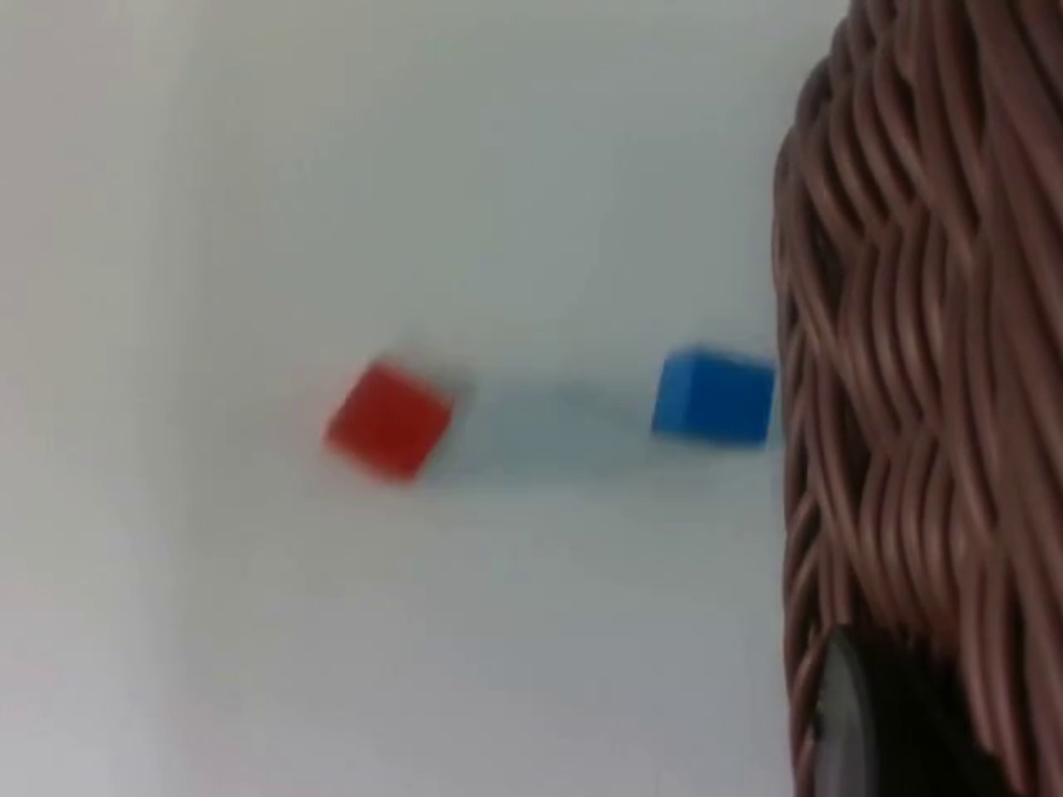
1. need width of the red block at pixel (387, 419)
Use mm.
About 30 mm, judging by the image.
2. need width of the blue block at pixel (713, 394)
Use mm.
About 36 mm, judging by the image.
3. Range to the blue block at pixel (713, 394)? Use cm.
32.3 cm from the camera.
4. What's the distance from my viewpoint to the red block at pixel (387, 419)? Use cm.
It's about 29.4 cm away.
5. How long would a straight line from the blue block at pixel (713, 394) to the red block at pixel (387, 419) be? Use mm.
Somewhere around 103 mm.
